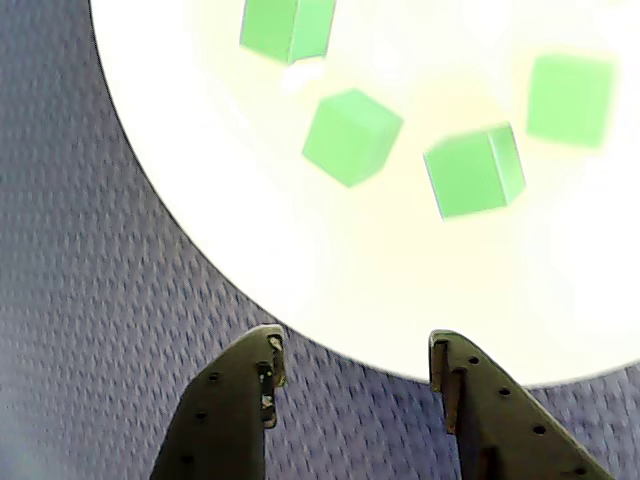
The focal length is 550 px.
* **the spot at 469,66 camera distance:** 16.7 cm.
* **the spot at 235,169 camera distance:** 20.5 cm.
* **the spot at 405,62 distance from lens:** 17.7 cm.
* **depth at the spot at 497,58:** 16.2 cm.
* **the spot at 268,168 observed depth:** 20.6 cm.
* **the spot at 207,100 range from camera:** 20.3 cm.
* **depth to the spot at 203,146:** 20.3 cm.
